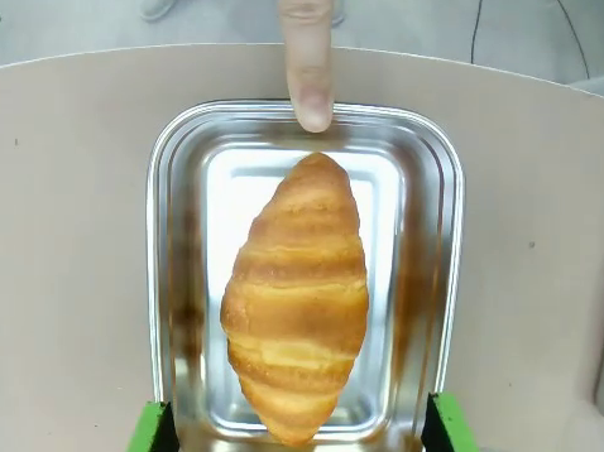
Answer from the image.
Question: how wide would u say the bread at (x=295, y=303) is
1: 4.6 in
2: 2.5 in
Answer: 2

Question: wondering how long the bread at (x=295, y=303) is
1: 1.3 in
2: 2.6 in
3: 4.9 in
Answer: 3

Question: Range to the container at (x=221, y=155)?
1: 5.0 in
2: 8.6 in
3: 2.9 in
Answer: 2

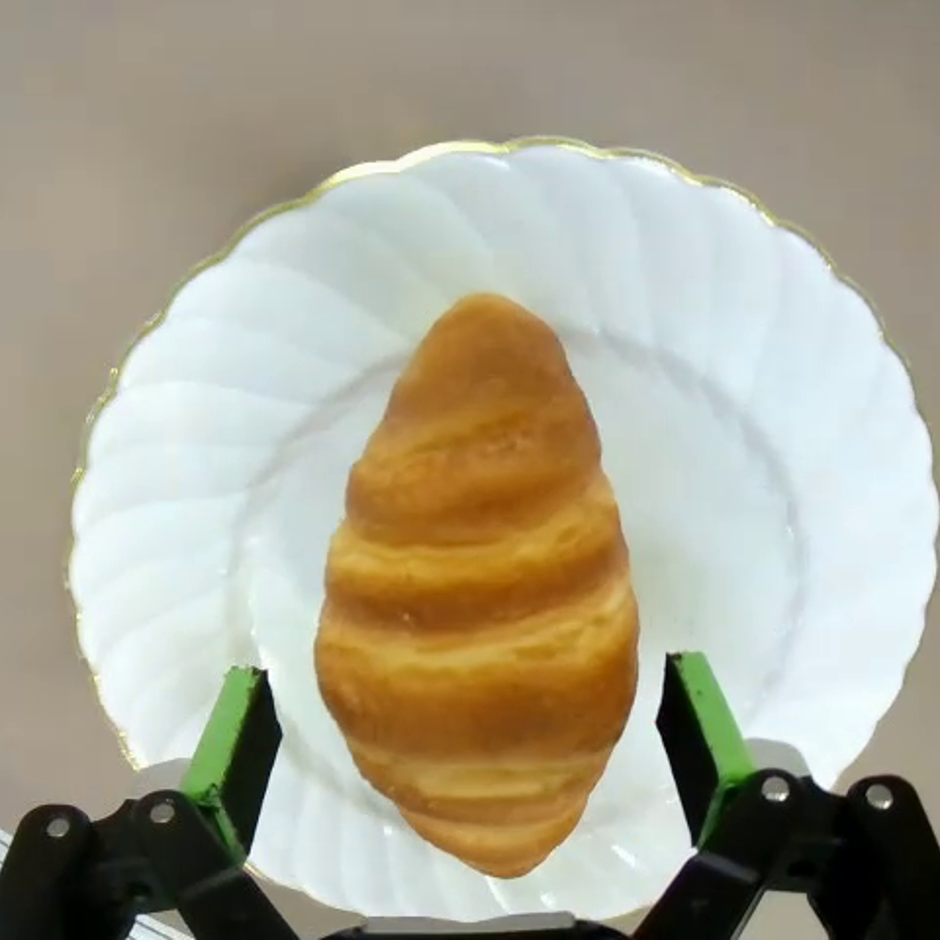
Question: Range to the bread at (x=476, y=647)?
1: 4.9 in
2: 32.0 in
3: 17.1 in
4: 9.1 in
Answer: 1

